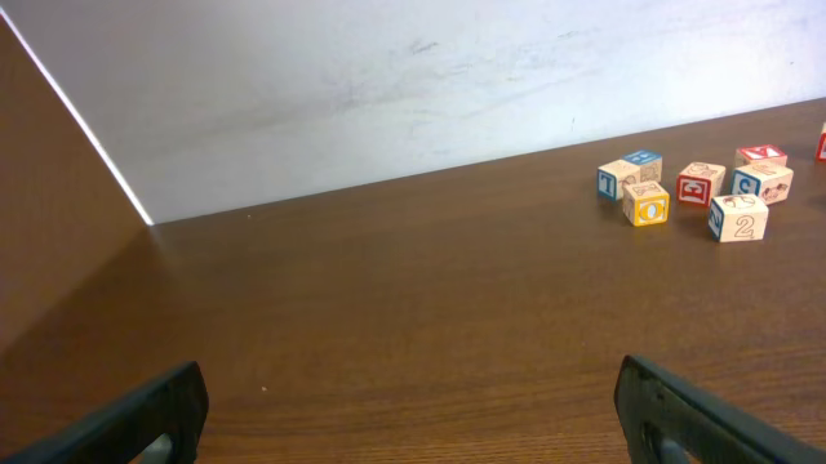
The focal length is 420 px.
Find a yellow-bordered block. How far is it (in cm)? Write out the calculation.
Pixel: (647, 199)
Endpoints: (646, 182), (646, 224)
Apparent span = 224 - 182 = 42 px
True span ≈ 4.0 cm
Depth = focal length · true span / apparent span = 420 · 4.0 / 42 = 40.0 cm
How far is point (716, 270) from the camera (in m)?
0.326
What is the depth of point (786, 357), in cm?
25.3
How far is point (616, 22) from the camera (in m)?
0.510
